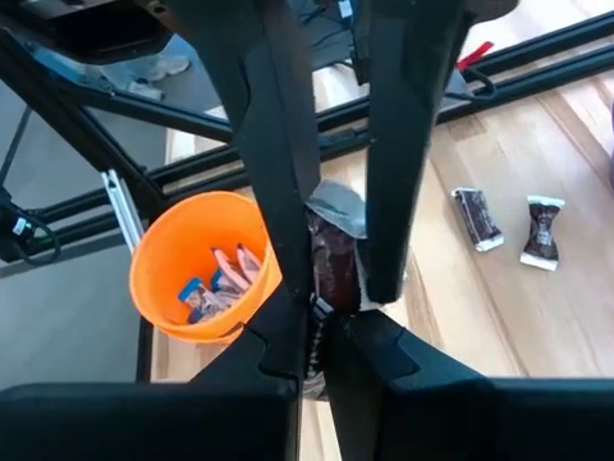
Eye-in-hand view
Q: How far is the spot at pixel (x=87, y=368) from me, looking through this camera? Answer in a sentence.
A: From the look of it, the spot at pixel (x=87, y=368) is 1473 mm from the camera.
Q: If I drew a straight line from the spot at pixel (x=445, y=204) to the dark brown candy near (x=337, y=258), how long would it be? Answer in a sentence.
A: The actual distance between the spot at pixel (x=445, y=204) and the dark brown candy near (x=337, y=258) is close to 417 mm.
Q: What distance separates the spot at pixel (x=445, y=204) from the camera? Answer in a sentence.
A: The spot at pixel (x=445, y=204) sits 473 mm from the camera.
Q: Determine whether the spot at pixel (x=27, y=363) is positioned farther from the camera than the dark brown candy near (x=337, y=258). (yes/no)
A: Yes
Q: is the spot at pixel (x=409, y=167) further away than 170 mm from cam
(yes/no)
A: No
